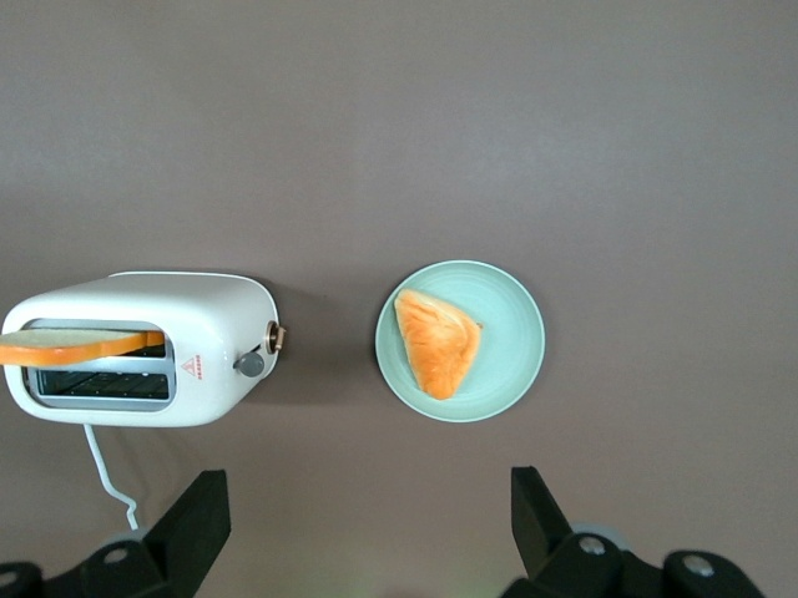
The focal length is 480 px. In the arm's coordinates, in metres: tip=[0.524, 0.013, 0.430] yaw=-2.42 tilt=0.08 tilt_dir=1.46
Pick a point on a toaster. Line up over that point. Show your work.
Toaster: at (213, 324)
Where the gripper would land: (417, 282)
Gap right in the picture: about -0.183 m
Gap up in the picture: about -0.017 m
Picture right, in the arm's axes = (cos(yaw), sin(yaw)) = (cos(-2.42), sin(-2.42)) = (-0.751, -0.661)
Picture up, in the arm's axes = (-sin(yaw), cos(yaw)) = (0.661, -0.751)
Move = gap right * picture right + gap up * picture up = -0.183 * (-0.751, -0.661) + (-0.017) * (0.661, -0.751) = (0.126, 0.134) m
Goal = tip + move = (0.524, 0.013) + (0.126, 0.134) = (0.650, 0.147) m
Distance to move = sqrt(0.126^2 + 0.134^2) = 0.184 m
Lined up before the move (within 0.02 m)? 0.184 >= 0.02, so no
